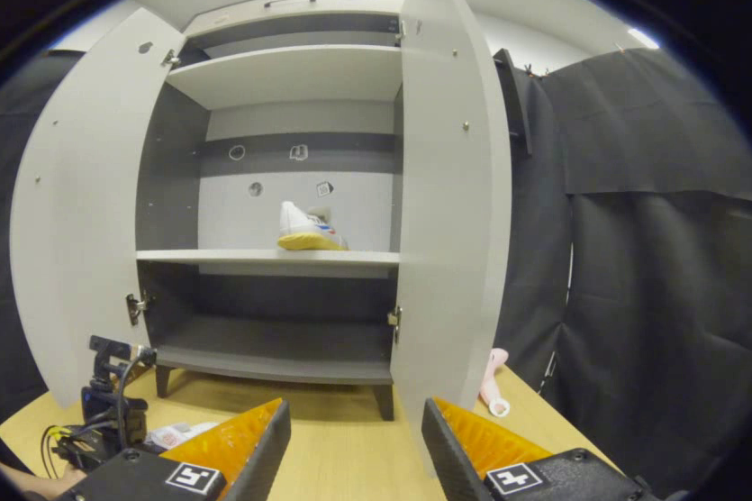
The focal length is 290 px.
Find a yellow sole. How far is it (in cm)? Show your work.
Position in the image: (297, 241)
Opposite edges: (278, 241), (333, 241)
Apparent size = 333 - 278 = 55 px
Actual size ≈ 8.0 cm
Depth = focal length * actual size / apparent size = 290 * 8.0 / 55 = 42.2 cm
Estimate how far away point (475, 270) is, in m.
0.18
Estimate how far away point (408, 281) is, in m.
0.37
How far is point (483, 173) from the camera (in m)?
0.16
